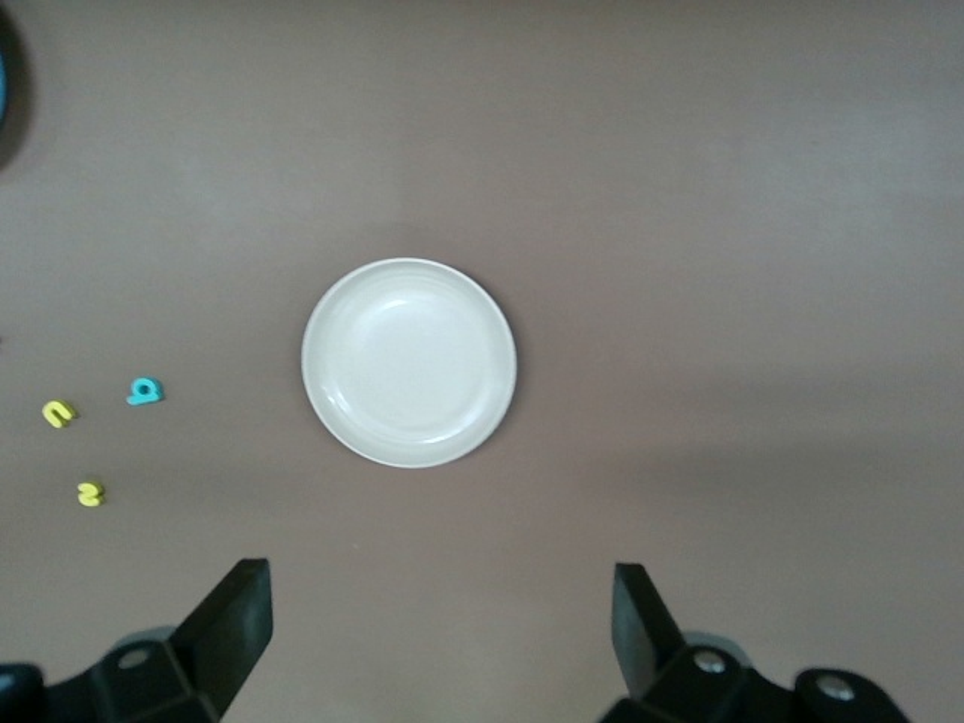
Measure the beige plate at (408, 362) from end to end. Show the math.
Real size: about 20.2 cm
Endpoints: (302, 363), (517, 363)
Apparent size = 517 - 302 = 215 px
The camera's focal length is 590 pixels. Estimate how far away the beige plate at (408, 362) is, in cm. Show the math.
Depth = focal length * real size / apparent size = 590 * 20.2 / 215 = 55.4 cm
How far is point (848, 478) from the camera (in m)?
0.57
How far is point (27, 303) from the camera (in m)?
0.57
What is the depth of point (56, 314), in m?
0.57
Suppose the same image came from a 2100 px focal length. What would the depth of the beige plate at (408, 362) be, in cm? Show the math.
Depth = focal length * real size / apparent size = 2100 * 20.2 / 215 = 197.3 cm
